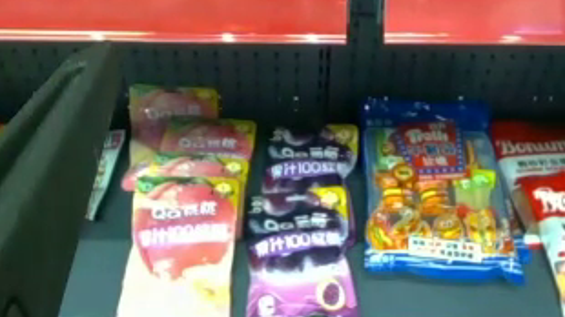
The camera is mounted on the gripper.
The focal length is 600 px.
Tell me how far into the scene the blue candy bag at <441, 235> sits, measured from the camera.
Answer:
0.631 m
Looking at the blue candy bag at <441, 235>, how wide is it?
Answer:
0.152 m
